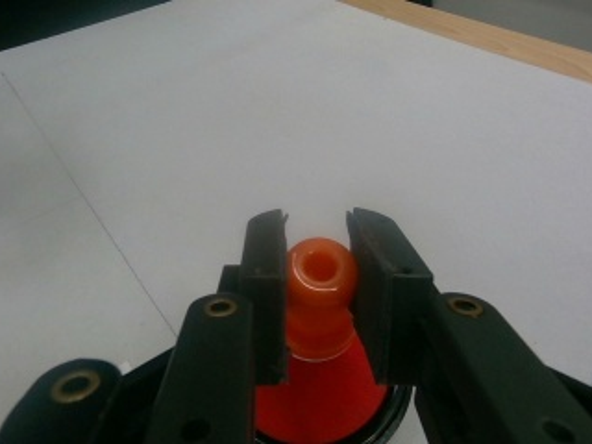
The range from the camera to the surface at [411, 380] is 3.2 inches.
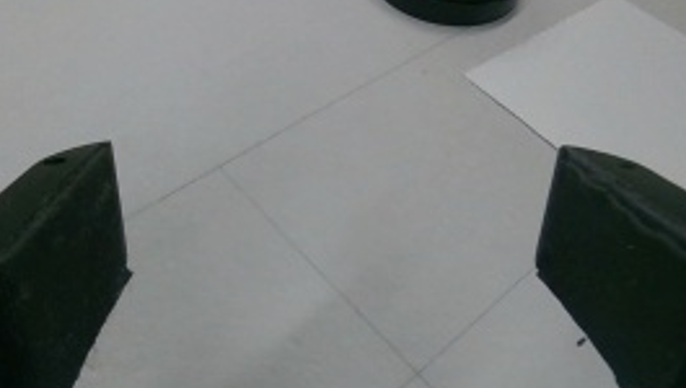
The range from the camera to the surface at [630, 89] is 9.3 inches.
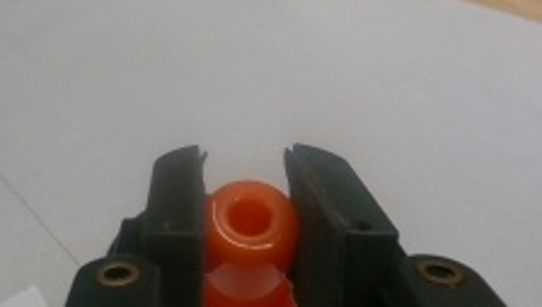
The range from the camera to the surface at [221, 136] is 10.3 inches.
